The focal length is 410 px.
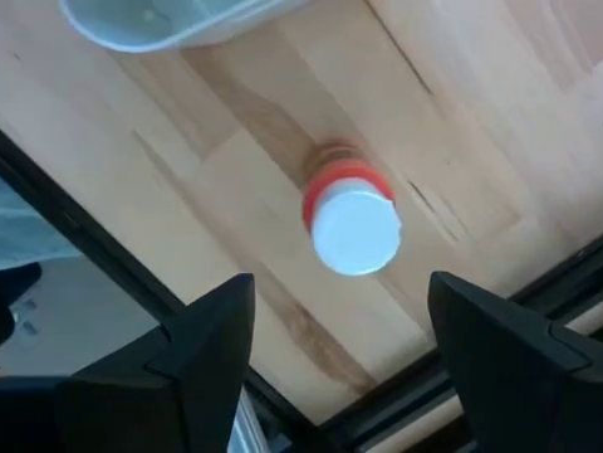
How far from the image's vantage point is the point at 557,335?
69 millimetres

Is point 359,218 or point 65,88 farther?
point 65,88

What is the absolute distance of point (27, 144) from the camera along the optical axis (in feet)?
0.70

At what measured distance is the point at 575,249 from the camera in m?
0.23

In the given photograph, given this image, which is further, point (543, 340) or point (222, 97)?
point (222, 97)

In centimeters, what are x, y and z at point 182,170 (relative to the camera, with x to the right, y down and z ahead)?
(-6.2, -2.9, 21.7)

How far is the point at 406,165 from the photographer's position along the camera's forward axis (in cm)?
21.3

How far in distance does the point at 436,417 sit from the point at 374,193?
19.9 centimetres

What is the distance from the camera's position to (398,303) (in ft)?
0.79

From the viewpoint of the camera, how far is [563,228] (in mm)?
221

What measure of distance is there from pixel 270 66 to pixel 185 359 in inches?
6.59

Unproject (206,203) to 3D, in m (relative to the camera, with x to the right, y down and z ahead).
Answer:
(-0.051, -0.013, 0.223)

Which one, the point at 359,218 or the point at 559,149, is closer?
the point at 359,218

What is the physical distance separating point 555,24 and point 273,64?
0.446 ft

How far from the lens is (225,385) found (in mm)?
81

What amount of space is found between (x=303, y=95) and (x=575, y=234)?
6.65 inches

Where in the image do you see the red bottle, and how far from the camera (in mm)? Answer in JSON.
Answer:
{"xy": [349, 224], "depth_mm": 120}

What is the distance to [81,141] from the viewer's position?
0.21 metres
